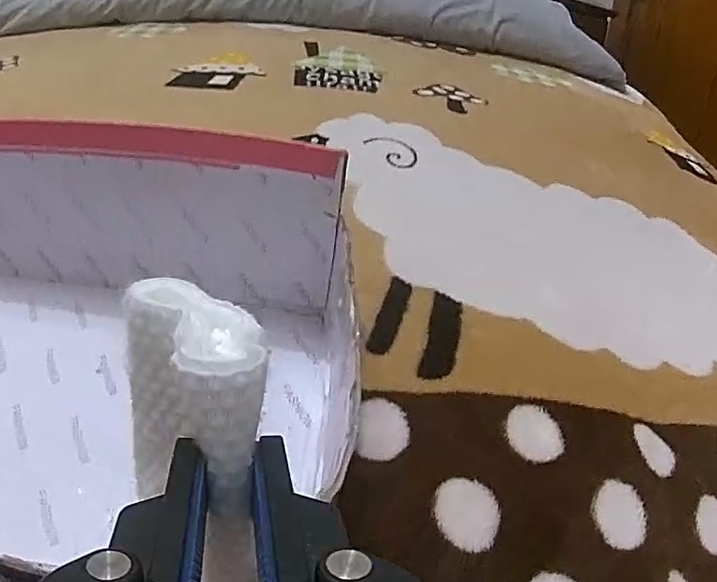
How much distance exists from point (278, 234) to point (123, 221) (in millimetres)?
72

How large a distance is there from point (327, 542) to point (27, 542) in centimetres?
13.2

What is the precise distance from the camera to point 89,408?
8.07 inches

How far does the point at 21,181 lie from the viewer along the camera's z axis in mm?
227

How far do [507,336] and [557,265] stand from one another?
0.10 m

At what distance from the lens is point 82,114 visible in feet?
1.53

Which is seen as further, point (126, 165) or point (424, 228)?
point (424, 228)

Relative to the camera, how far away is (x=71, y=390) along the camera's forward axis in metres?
0.21

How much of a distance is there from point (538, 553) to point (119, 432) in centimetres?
16.4

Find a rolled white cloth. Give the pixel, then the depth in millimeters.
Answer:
(195,390), 105 millimeters

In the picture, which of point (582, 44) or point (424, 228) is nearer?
point (424, 228)

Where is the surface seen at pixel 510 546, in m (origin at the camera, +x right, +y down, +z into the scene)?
(0.058, 0.089, 0.187)

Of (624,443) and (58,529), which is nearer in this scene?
(58,529)

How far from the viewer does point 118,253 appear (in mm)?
253

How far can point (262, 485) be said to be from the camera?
10.0 cm

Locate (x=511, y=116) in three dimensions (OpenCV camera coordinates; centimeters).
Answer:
(17.7, -19.1, 60.7)

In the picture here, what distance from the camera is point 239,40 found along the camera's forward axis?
0.75 m

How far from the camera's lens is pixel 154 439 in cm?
11.6
